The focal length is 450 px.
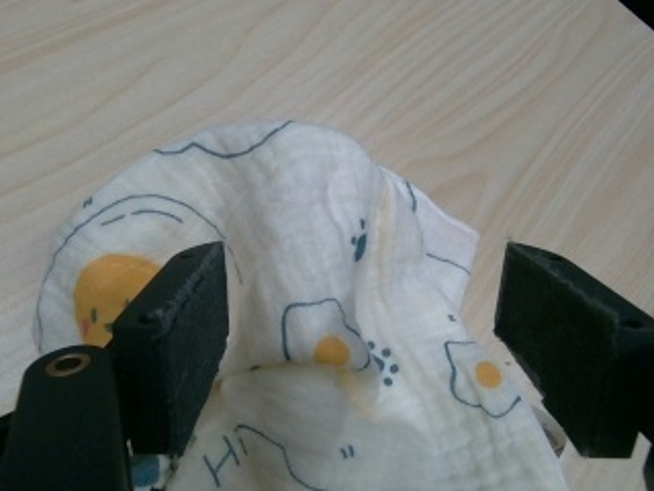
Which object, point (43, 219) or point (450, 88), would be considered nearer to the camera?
point (43, 219)

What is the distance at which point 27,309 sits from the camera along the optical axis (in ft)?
0.48

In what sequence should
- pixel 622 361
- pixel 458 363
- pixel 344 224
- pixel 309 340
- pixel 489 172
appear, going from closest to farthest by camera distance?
pixel 622 361, pixel 309 340, pixel 344 224, pixel 458 363, pixel 489 172

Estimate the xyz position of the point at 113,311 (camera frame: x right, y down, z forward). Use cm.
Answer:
(-5.7, 1.8, 11.7)

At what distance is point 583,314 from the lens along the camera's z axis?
0.08 m

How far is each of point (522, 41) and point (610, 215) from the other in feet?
0.40

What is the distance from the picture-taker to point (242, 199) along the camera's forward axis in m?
0.13

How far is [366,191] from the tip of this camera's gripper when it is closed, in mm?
42

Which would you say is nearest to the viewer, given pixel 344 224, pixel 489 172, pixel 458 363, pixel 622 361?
pixel 622 361

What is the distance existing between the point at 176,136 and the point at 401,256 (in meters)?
0.11

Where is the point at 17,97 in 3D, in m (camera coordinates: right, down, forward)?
(-0.125, -0.060, 0.177)

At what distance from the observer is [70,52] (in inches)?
7.57

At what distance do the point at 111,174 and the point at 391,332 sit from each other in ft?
0.41

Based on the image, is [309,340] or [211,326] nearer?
[211,326]

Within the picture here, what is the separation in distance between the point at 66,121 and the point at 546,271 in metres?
0.18

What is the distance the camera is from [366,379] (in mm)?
121

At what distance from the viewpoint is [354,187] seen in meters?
0.14

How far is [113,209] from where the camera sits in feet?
0.42

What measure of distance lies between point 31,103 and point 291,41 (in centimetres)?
12.3

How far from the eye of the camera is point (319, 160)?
13.5 centimetres

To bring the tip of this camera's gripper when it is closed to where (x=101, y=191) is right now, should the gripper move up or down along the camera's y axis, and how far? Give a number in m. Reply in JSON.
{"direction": "up", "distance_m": 0.024}

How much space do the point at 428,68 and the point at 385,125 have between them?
5.3 centimetres

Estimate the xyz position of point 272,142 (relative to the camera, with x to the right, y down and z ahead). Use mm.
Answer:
(-17, -31, 135)

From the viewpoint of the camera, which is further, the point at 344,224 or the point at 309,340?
the point at 344,224

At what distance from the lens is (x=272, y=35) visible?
8.94 inches

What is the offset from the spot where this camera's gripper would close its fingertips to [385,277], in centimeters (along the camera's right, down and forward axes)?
(1.3, 0.4, 5.3)

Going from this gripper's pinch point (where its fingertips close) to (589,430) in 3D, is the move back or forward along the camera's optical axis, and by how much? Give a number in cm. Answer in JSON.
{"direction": "back", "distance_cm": 4.0}
